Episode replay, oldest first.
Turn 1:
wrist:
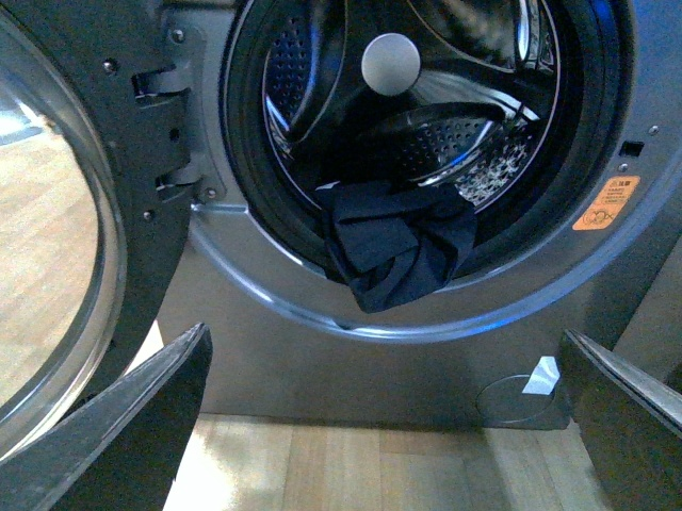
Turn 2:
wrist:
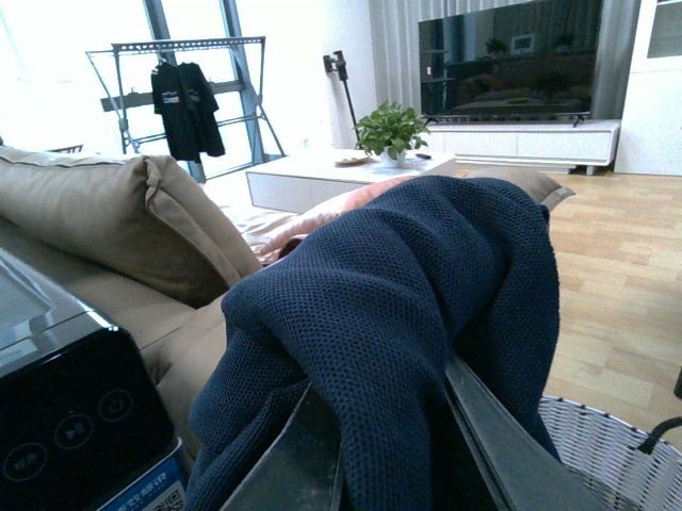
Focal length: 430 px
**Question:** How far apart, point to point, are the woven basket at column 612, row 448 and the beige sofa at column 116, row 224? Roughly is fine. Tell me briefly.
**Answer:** 83 cm

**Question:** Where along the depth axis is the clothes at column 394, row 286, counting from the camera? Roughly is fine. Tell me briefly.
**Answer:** Its depth is about 8 cm.

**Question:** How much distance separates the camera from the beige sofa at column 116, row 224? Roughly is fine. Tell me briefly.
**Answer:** 62 cm, roughly.

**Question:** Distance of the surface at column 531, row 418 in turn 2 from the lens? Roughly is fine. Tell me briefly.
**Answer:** About 9 cm.

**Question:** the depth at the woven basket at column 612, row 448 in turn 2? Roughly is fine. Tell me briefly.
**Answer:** That's 66 cm.

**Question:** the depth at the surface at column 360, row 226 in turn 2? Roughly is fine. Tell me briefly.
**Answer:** Looks like 9 cm.

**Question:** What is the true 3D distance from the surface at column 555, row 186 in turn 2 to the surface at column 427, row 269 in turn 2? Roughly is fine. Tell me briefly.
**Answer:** Somewhere around 106 cm.

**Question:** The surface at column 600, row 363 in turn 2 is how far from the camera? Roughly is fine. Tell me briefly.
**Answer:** The surface at column 600, row 363 in turn 2 sits about 144 cm away.

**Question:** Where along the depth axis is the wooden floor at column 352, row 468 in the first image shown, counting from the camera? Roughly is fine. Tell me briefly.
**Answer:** 62 cm or so.

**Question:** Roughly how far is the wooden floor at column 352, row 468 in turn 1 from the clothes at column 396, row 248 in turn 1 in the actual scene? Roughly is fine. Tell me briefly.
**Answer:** roughly 35 cm

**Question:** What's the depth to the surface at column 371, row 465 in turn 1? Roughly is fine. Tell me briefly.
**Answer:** Roughly 62 cm from the viewpoint.

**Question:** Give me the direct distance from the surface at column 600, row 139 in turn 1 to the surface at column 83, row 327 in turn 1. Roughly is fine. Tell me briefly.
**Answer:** Around 48 cm.

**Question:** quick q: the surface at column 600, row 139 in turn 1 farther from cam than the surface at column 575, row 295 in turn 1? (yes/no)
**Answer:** No

